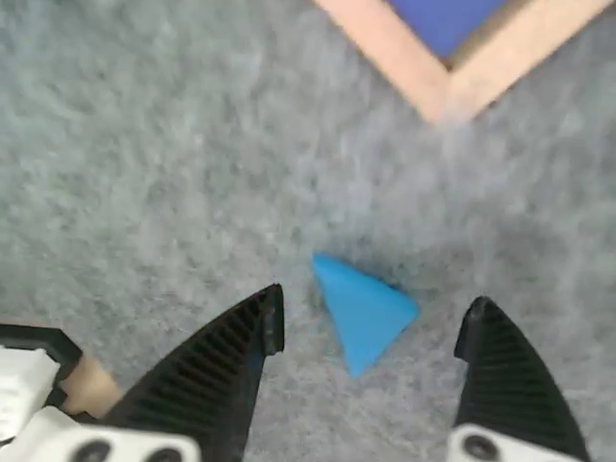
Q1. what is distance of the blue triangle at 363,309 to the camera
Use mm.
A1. about 119 millimeters

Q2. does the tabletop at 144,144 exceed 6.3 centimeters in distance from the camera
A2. yes

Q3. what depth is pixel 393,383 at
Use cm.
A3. about 14.9 centimeters

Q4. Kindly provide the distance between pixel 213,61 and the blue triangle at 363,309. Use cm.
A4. about 7.4 centimeters

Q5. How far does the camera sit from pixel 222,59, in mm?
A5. about 104 millimeters

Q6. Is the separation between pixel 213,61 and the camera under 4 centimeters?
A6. no

